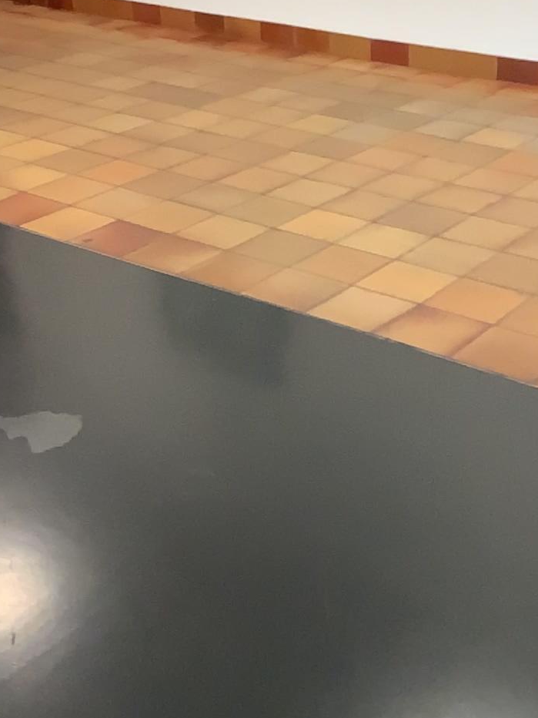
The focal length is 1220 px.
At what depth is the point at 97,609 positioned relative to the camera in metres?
2.36

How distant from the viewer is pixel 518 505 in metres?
2.65

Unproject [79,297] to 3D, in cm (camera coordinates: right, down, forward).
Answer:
(-57, -18, 367)

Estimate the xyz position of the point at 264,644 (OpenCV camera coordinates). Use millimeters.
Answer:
(-8, 516, 2265)

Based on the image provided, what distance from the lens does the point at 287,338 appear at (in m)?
3.40

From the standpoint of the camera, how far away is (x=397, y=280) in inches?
147

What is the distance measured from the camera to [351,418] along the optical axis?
9.84 ft

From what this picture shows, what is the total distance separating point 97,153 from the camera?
490 cm

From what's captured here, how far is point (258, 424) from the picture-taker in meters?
2.99

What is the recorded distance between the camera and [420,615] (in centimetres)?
233

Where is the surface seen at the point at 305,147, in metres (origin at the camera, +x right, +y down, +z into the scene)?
(0.15, -0.86, 4.93)

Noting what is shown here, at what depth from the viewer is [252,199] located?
4402 mm
